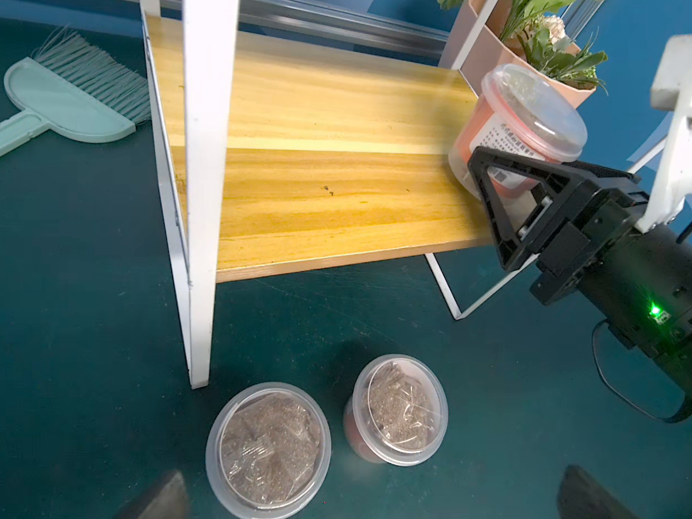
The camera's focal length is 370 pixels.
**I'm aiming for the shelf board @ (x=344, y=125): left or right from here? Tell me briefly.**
Hmm, left.

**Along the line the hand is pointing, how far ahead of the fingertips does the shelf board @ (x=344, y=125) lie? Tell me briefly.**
Approx. 22.1 cm.

